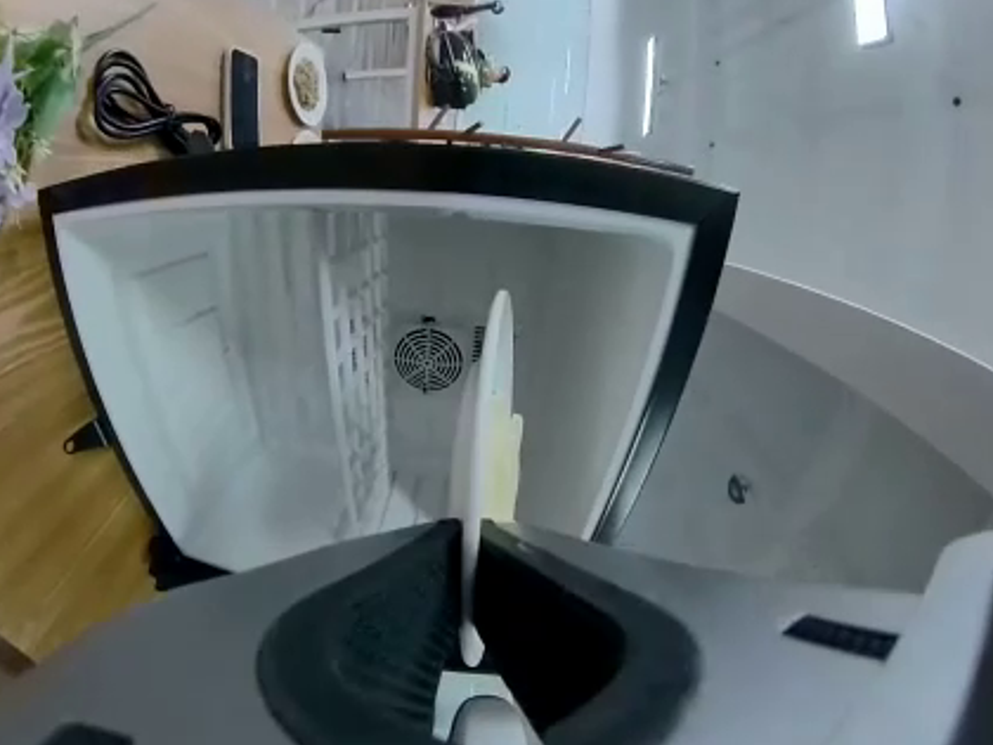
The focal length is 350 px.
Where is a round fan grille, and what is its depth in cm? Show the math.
Pixel: (429, 358)
Edges: (429, 327), (429, 391)
Apparent size = 391 - 327 = 64 px
True size ≈ 7.8 cm
Distance = focal length · true size / apparent size = 350 · 7.8 / 64 = 42.7 cm
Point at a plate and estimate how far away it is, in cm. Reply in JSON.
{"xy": [306, 53], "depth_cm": 50.1}
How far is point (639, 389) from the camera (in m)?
0.19
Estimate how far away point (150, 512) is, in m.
0.30
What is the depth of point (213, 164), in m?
0.15
